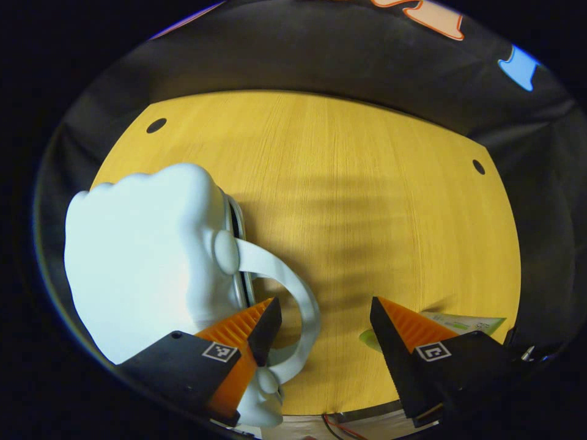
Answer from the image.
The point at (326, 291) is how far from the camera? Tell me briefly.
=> The distance between the lens and the point at (326, 291) is 26.2 centimetres.
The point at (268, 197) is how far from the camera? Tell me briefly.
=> The distance between the lens and the point at (268, 197) is 30.3 centimetres.
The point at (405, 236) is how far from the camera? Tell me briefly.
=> The distance between the lens and the point at (405, 236) is 29.6 centimetres.
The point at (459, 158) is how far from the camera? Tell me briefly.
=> The distance between the lens and the point at (459, 158) is 37.5 centimetres.
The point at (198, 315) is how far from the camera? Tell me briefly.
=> The distance between the lens and the point at (198, 315) is 10.1 centimetres.
